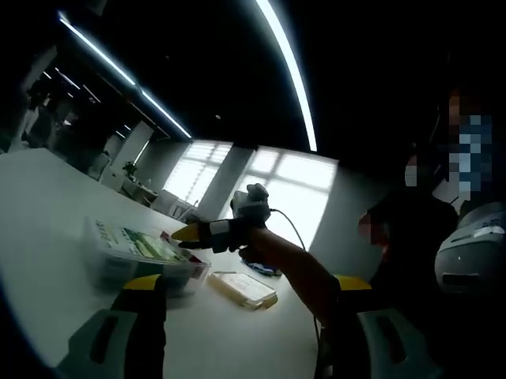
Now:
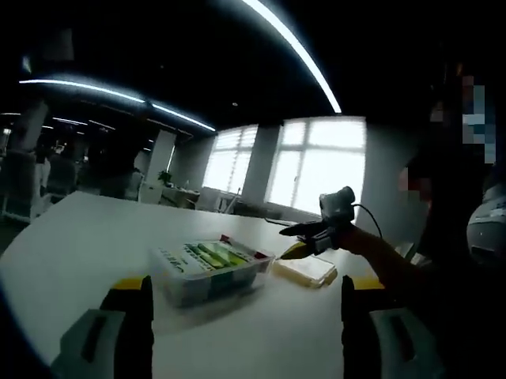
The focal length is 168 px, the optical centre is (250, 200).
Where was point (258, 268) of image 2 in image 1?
[192, 272]
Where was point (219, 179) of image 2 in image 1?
[180, 187]
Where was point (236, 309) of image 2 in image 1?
hidden
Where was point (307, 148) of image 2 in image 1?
[273, 178]
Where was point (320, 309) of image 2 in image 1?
[254, 331]
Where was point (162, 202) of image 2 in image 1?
[120, 193]
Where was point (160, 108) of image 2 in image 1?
[148, 97]
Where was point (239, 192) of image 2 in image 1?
[195, 204]
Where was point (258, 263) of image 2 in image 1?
[191, 266]
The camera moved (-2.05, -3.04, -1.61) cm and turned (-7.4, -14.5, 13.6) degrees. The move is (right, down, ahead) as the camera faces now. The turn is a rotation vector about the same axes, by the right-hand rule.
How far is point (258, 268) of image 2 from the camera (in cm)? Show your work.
Match in image 1: (192, 272)
Lens distortion: too large to triangulate
Estimated depth: about 32.7 cm
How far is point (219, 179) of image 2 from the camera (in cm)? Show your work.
Match in image 1: (180, 187)
Lens distortion: too large to triangulate
Estimated depth: about 429.0 cm
